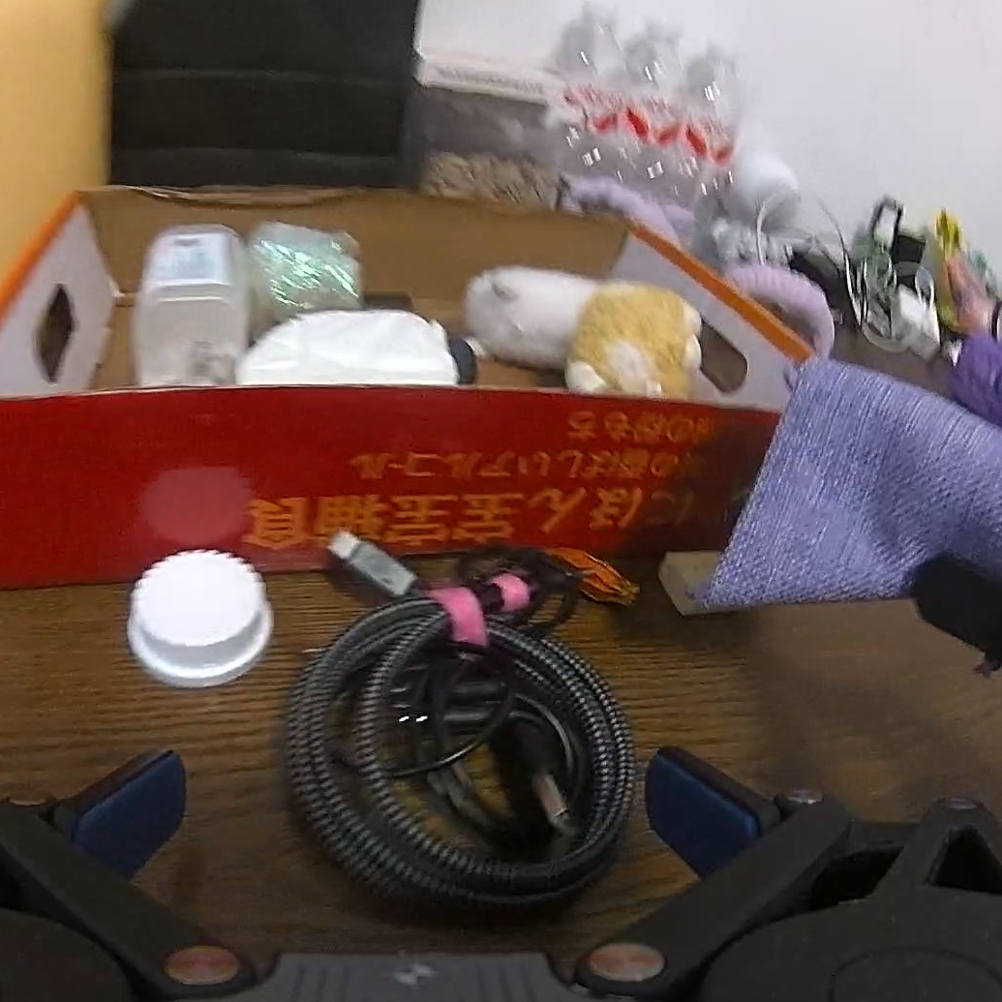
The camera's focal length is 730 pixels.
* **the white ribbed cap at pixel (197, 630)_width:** 40 mm.
